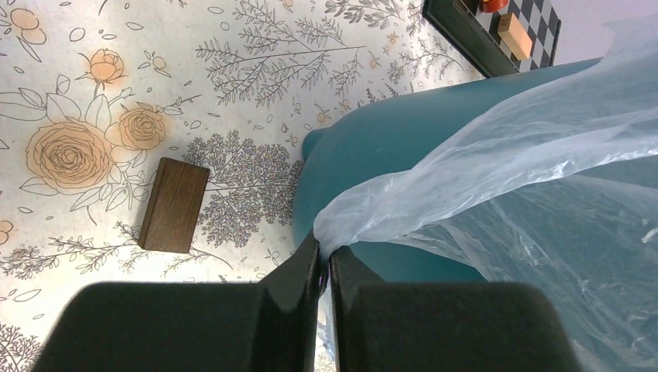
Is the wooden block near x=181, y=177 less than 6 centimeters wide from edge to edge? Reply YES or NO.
YES.
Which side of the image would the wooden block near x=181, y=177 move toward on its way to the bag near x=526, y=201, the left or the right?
Right.
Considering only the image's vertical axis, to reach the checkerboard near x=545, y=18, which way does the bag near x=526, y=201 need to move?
Up.
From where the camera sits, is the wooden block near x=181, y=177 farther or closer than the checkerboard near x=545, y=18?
Closer.
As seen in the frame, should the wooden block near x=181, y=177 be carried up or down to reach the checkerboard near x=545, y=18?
Up.
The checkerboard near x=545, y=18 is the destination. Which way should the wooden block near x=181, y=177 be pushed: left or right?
Right.
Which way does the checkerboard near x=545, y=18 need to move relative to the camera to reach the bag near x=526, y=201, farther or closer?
Closer.
